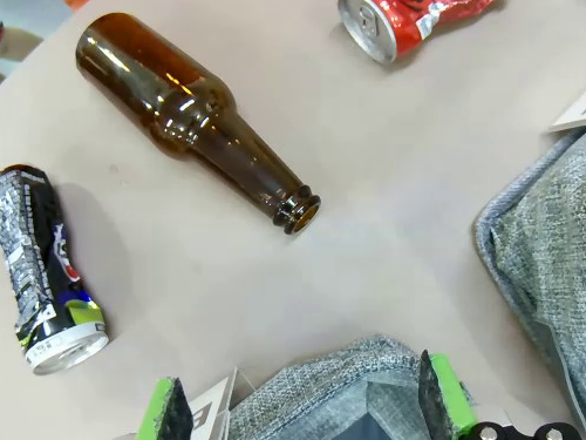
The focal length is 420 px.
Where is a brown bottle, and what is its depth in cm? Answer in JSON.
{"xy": [168, 93], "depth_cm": 21.9}
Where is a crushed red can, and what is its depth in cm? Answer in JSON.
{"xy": [392, 13], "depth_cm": 20.8}
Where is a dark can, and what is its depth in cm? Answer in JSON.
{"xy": [61, 327], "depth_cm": 21.7}
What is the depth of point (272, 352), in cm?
24.5
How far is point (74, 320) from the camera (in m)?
0.223
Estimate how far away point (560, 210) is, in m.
0.152
